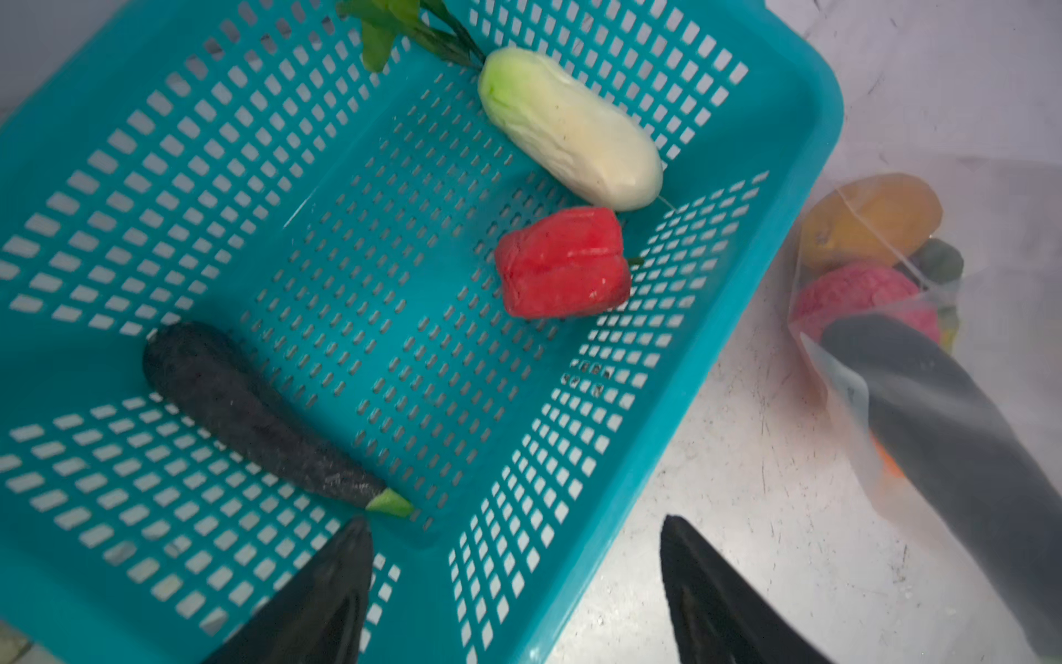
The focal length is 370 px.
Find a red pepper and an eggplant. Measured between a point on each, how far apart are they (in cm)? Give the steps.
Red pepper: pixel (562, 264), depth ≈ 20.4 cm
Eggplant: pixel (197, 369), depth ≈ 19.6 cm
Gap in the image plane ≈ 20.0 cm
Depth gap = 20.4 − 19.6 = 0.8 cm
Distance = √(gap in the image plane² + depth gap²) = √(20.0² + 0.8²) = 20.0 cm
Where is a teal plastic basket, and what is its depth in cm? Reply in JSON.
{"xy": [238, 183], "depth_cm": 20.3}
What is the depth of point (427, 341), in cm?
24.3
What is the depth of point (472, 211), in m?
0.257
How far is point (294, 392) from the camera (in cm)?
23.0
